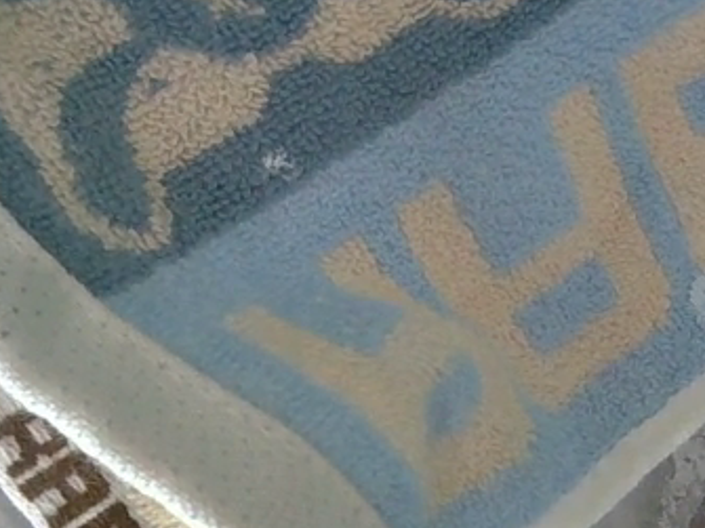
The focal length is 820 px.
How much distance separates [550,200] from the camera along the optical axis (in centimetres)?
12.0

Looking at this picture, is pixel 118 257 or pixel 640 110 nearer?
pixel 118 257

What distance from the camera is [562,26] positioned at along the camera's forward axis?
0.401 feet

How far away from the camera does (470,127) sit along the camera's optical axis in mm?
117

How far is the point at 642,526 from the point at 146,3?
11.5 centimetres

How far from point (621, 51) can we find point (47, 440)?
0.319ft

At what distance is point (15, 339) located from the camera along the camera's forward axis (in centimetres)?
8.3

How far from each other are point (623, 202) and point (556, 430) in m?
0.04

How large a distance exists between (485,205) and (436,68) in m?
0.02

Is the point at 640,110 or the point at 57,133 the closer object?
the point at 57,133

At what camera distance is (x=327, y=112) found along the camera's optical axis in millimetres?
111

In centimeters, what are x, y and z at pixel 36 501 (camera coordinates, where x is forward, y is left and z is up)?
(10.1, 3.9, -3.0)

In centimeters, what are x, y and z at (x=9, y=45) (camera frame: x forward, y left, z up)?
(9.9, 4.0, 2.5)

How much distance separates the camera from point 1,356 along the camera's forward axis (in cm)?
8.2

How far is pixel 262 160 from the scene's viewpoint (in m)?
0.11

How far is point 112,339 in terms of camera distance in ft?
0.29

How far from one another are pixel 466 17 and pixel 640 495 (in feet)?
0.28

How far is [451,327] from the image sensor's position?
11.4 centimetres

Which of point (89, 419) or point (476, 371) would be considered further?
point (476, 371)

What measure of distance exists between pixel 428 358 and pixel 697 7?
0.229ft

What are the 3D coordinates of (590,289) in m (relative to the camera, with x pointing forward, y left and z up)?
(0.121, -0.035, -0.004)
